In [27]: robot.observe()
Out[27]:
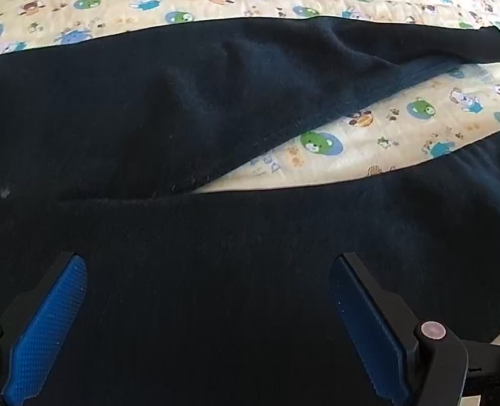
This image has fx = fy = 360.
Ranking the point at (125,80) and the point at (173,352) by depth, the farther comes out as the point at (125,80).
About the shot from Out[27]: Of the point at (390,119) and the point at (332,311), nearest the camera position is the point at (332,311).
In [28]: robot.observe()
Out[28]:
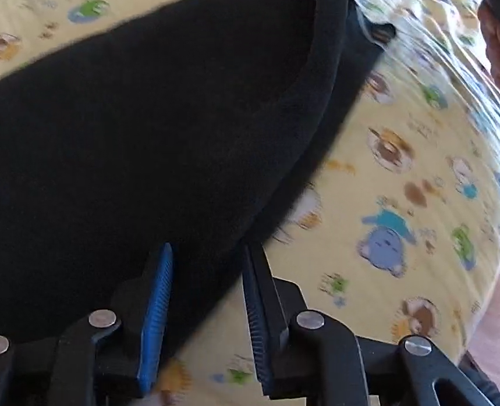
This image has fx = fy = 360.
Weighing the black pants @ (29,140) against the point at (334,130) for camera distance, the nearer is the black pants @ (29,140).
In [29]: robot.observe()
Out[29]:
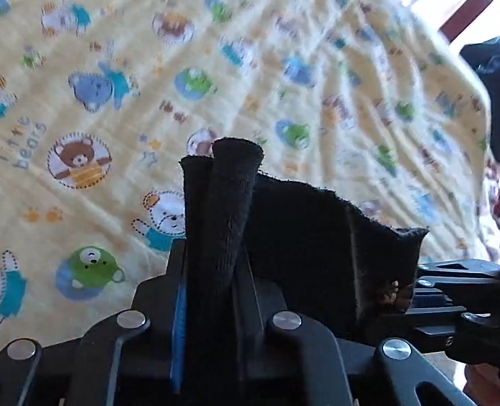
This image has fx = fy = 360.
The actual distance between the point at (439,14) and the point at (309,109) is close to 1.934 meters.
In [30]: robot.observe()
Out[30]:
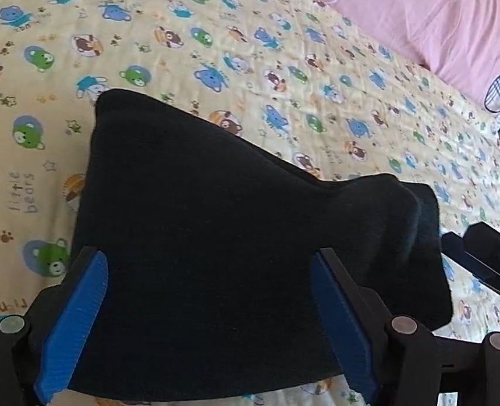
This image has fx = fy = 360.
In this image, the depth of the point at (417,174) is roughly 0.448 meters.
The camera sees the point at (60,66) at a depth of 0.243 meters.
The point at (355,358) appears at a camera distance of 0.079 meters.
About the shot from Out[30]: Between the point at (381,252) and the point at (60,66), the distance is 0.270 meters.
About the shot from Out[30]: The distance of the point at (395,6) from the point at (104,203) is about 0.667 meters.
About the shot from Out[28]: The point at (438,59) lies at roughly 0.282 meters from the camera.
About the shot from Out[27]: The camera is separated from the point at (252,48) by 0.273 meters.
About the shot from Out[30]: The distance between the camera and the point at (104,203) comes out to 0.162 meters.
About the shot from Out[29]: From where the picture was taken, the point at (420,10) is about 1.627 meters away.
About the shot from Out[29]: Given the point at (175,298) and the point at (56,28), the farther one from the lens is the point at (56,28).
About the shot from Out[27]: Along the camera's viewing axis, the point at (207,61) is 0.256 meters out.
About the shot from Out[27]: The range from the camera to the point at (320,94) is 0.258 meters.
